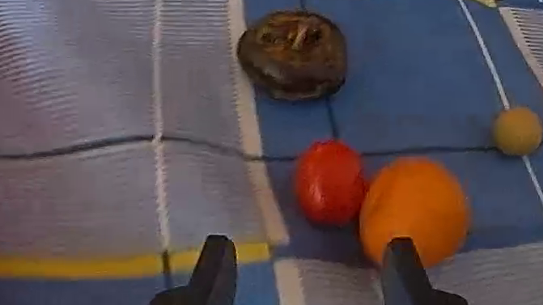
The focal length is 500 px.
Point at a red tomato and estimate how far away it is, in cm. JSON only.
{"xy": [328, 181], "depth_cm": 18.1}
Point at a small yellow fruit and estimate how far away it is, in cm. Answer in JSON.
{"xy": [518, 131], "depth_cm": 21.9}
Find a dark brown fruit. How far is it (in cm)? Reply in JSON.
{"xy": [294, 54], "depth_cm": 21.1}
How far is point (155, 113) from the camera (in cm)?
19.6
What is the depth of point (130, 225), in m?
0.17
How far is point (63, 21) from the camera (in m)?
0.22
